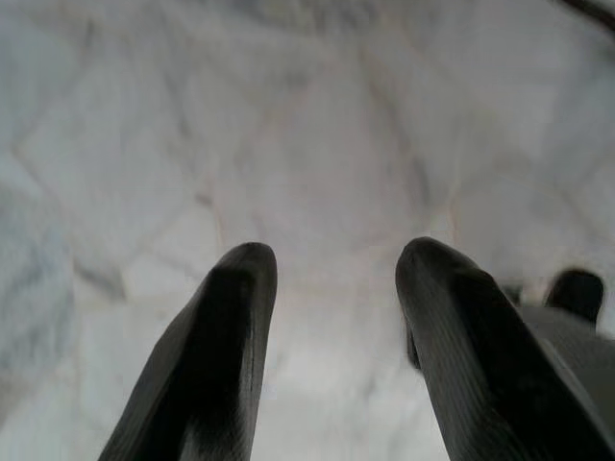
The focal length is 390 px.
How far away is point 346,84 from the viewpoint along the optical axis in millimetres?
656

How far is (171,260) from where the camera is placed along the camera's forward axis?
2.286 ft

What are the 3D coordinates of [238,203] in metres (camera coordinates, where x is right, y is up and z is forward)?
(-0.125, 0.053, 0.678)

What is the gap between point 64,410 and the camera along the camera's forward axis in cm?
74.7

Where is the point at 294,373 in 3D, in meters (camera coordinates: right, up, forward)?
(-0.028, -0.239, 0.666)

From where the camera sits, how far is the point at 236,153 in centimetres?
68.4

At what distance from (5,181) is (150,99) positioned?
1.217 feet

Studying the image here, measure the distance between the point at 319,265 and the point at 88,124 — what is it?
58.5 cm

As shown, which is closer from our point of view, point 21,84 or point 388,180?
point 388,180

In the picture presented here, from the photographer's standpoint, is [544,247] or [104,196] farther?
[104,196]

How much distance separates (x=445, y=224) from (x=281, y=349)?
34.8 cm

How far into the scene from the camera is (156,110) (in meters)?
0.770

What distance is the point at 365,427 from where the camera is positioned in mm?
653

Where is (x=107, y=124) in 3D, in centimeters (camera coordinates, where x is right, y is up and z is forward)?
(-42.5, 22.9, 80.6)

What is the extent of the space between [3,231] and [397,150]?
2.644 feet

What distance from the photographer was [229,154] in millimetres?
688

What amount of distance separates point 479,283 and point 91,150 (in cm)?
90.1

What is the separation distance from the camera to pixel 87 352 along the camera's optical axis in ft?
2.376

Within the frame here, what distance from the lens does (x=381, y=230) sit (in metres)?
0.648

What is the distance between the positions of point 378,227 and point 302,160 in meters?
0.171
